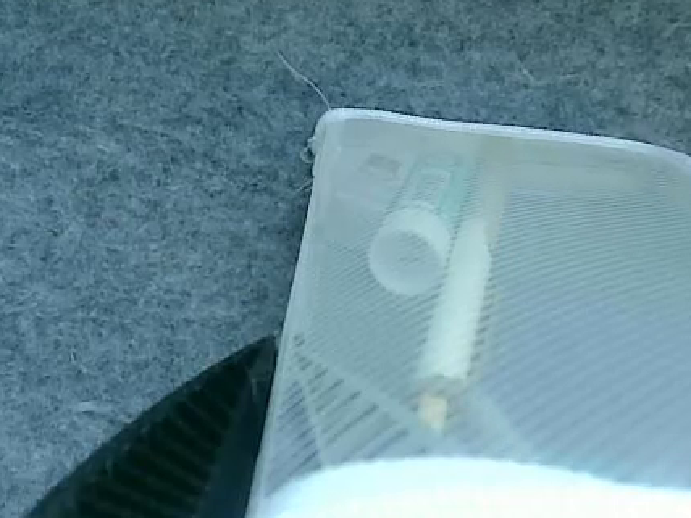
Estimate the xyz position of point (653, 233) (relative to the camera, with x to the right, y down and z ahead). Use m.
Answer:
(0.100, -0.008, 0.244)

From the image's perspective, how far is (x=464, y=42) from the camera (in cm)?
24.5

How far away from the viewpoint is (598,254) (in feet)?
0.797

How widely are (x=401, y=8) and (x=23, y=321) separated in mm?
166

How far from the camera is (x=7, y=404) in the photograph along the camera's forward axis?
0.806ft

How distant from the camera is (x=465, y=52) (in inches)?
9.66

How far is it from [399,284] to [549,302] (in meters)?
0.049

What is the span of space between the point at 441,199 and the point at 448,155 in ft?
0.049

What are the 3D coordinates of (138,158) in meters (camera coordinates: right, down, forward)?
(-0.070, -0.034, 0.242)

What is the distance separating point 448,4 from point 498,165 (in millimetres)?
56

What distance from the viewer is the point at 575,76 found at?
24.8 centimetres

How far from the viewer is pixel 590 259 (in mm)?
243

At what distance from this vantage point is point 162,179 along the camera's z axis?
243mm

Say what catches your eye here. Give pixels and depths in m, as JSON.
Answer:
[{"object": "thin pale stick", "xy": [457, 310], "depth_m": 0.243}, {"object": "capped tube", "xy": [407, 250], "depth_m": 0.241}]

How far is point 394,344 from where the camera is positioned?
24.3 cm
